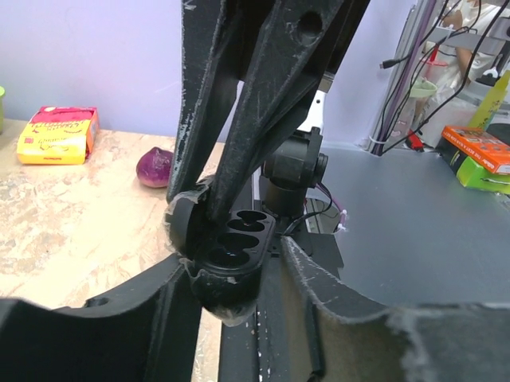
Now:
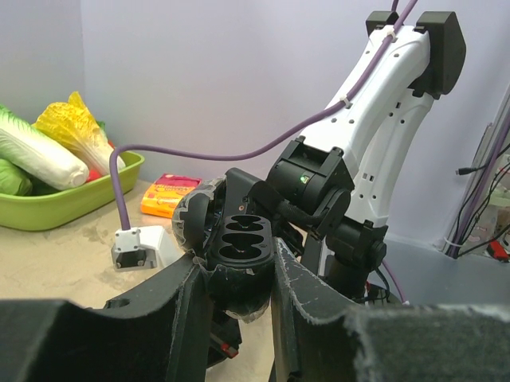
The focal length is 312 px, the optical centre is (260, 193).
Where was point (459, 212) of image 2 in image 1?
[383, 108]
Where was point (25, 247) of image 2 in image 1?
out of view
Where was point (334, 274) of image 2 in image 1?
[270, 198]
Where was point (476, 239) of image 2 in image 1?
[397, 133]
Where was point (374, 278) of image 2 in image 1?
[310, 191]
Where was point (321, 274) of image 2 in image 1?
[256, 197]
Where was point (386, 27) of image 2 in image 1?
out of view
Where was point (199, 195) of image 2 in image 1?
moved
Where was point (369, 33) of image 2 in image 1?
out of view
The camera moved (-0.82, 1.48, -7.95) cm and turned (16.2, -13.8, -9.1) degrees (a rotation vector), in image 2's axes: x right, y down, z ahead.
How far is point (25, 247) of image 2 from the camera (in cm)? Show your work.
Match in image 1: out of view, so can't triangulate
Estimated depth ~ 51.5 cm
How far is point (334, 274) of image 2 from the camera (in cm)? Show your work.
Match in image 1: (270, 198)
Lens distortion: small
Without the rotation = (270, 198) rotated by (-16.2, 13.8, 9.1) degrees = (341, 299)
Shift in y = 299 - 274 = 25 px
Pixels from centre = 299 - 193 = 106 px
Depth = (focal length * move down - pixels from centre * move ahead) / shift = (312 * 1.48 - 106 * (-7.95)) / 25 = (461.76 - (-842.7)) / 25 = 1304.46 / 25 = 52.2 cm
